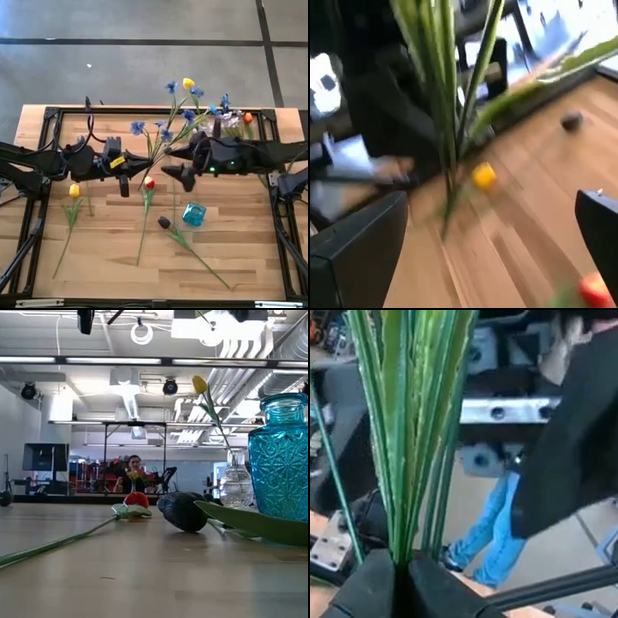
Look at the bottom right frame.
depth from camera for the surface at x=422, y=429
Give it in centimeters. -> about 10.5 centimetres
The surface at x=472, y=597 vs the surface at x=472, y=435, which is nearer the lens? -> the surface at x=472, y=597
Does the surface at x=458, y=593 lie beyond 4 centimetres of the camera? Return a boolean. -> true
